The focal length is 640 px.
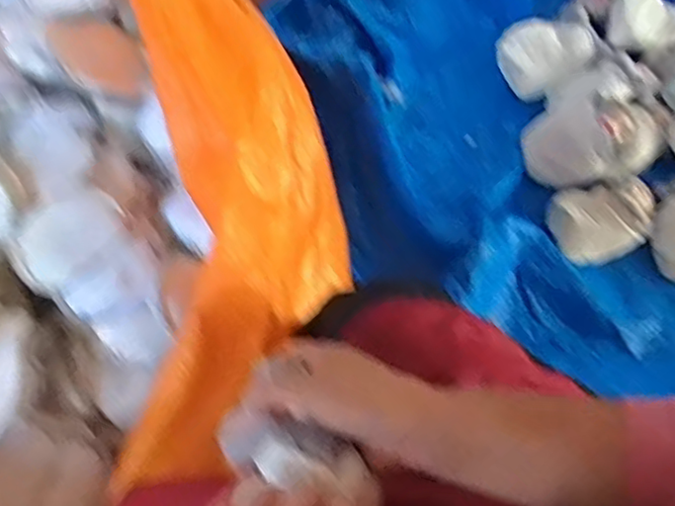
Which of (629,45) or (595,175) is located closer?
(595,175)

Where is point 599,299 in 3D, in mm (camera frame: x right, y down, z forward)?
(408, 73, 995)

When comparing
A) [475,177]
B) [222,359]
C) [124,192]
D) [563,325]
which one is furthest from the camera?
[475,177]

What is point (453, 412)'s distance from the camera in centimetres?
38.9

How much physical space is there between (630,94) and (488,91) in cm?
23.8

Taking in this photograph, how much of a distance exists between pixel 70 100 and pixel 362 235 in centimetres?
46.7

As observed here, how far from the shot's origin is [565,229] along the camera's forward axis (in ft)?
3.365

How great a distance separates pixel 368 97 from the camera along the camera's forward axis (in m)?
1.073

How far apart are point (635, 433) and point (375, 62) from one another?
881 millimetres

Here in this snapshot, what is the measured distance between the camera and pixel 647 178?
3.418 ft

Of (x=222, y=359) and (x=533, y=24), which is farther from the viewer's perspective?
(x=533, y=24)

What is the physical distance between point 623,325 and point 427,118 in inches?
18.52

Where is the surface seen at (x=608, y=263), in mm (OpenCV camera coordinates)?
(432, 17, 1018)

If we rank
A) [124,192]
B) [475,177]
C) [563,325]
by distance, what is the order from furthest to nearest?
[475,177]
[563,325]
[124,192]

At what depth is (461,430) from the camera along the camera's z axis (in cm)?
39.1

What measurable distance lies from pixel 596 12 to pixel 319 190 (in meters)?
0.648

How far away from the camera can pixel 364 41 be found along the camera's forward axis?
3.752 feet

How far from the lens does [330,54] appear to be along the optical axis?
1108 mm

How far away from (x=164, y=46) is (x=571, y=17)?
77.2 cm

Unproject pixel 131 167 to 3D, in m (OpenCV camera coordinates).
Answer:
(-0.280, -0.117, 0.884)

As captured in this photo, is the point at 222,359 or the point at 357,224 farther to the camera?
the point at 357,224

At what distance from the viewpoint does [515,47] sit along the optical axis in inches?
44.40

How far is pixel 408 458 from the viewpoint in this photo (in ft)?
1.319
